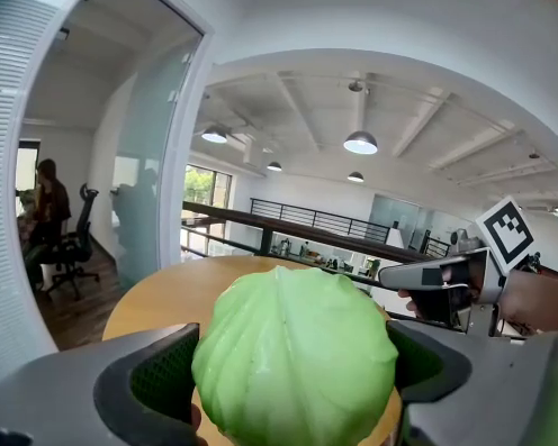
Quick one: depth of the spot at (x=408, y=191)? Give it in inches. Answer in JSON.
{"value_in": 212.9}
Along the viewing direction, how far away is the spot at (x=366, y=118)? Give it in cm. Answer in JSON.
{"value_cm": 389.8}
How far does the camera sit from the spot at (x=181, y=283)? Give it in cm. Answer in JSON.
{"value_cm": 60.0}
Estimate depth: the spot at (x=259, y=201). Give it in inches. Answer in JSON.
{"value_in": 291.7}
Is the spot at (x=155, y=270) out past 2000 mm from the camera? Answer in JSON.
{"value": false}
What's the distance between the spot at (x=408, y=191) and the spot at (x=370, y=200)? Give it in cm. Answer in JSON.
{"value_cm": 156.4}
